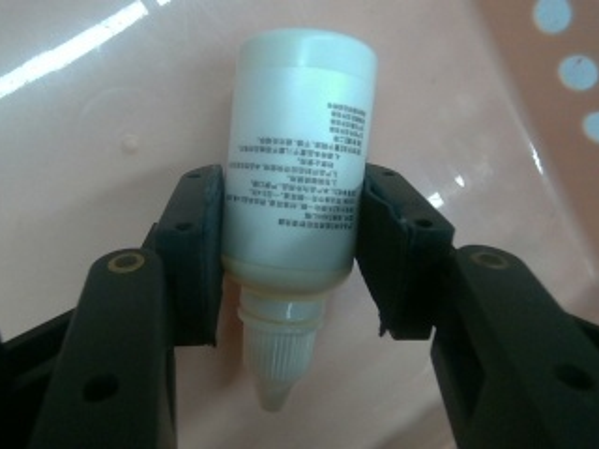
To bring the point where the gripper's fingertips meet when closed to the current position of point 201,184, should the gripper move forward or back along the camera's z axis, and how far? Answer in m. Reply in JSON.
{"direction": "back", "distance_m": 0.023}

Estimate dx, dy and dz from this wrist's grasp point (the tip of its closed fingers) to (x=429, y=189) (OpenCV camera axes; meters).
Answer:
(0.041, -0.005, 0.011)

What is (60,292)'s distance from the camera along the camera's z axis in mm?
99

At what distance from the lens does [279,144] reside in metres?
0.076

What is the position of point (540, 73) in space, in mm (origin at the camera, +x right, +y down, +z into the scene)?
(61, -39, 108)

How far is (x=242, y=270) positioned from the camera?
3.28 inches

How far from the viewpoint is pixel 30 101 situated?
0.303 feet

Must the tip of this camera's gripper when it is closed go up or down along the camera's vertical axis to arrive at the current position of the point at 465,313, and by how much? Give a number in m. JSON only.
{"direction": "down", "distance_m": 0.019}

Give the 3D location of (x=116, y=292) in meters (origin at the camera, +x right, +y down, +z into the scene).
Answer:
(-0.029, 0.011, 0.063)

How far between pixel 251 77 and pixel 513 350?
0.208 ft

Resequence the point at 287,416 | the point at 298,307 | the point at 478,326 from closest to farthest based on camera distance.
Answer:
1. the point at 478,326
2. the point at 298,307
3. the point at 287,416

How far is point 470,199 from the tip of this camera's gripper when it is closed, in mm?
55

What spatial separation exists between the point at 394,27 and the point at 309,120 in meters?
0.054

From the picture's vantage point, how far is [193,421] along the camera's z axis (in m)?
0.113

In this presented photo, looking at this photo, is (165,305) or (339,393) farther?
(339,393)

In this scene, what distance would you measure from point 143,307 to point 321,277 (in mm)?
37

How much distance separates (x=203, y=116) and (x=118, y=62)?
0.078 ft

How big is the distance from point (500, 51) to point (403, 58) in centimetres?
2.6

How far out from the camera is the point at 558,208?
12.8 cm

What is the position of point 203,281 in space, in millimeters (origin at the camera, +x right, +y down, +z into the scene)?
(-18, 10, 74)

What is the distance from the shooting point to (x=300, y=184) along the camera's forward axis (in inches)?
3.05

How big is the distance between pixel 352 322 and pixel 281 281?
46 millimetres

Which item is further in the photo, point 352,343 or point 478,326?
point 352,343

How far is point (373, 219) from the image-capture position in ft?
0.278

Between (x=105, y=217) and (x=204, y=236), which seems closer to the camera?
(x=204, y=236)

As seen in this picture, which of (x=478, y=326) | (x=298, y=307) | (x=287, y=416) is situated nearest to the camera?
(x=478, y=326)

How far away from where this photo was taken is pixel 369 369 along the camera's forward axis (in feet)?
0.403
